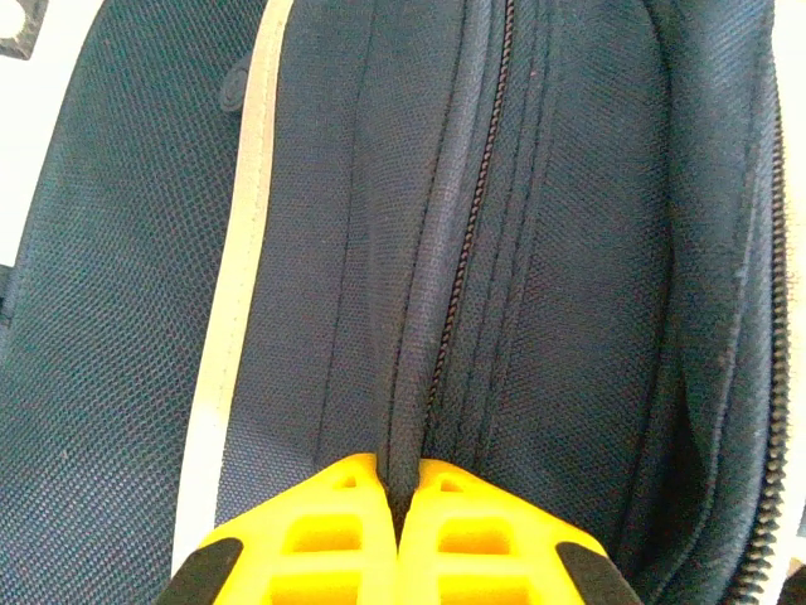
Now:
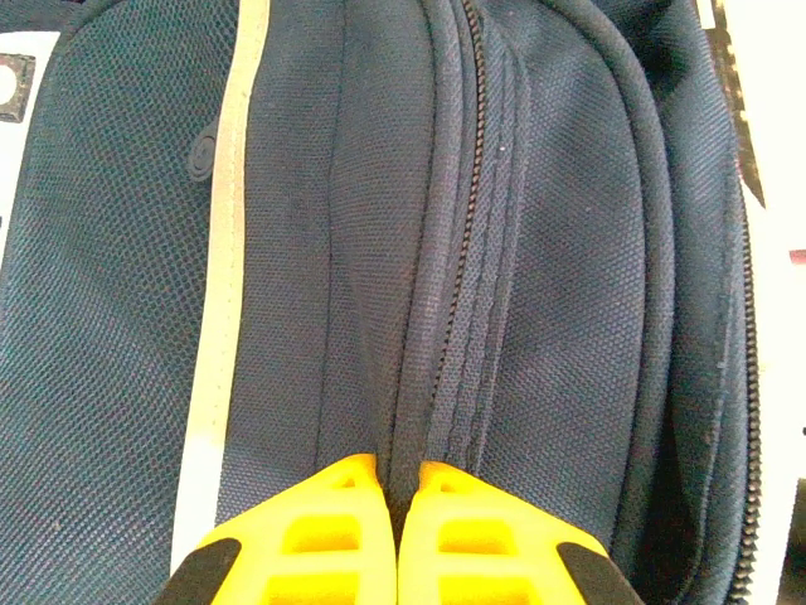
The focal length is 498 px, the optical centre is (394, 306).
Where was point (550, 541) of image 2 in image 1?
on the gripper
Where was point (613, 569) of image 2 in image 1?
on the gripper
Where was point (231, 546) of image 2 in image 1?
on the gripper
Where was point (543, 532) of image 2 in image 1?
on the gripper
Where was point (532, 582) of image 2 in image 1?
on the gripper
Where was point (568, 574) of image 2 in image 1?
on the gripper
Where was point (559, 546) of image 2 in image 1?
on the gripper
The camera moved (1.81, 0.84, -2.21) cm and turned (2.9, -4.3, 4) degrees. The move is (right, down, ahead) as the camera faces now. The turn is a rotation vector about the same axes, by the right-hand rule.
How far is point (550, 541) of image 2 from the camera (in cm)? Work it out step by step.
In image 1: it moves with the camera, so can't triangulate
Depth by eye ≈ 6.4 cm
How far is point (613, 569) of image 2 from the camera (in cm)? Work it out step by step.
In image 1: it moves with the camera, so can't triangulate
Depth by eye ≈ 5.9 cm
